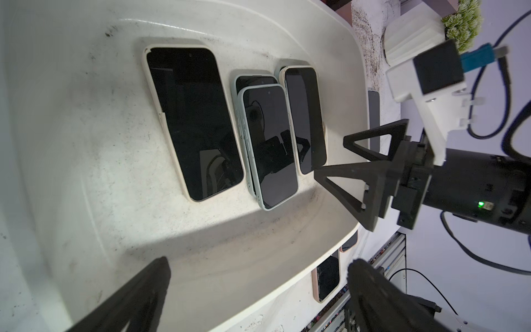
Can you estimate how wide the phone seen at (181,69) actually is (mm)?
72 mm
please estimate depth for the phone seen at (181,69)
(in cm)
18.9 cm
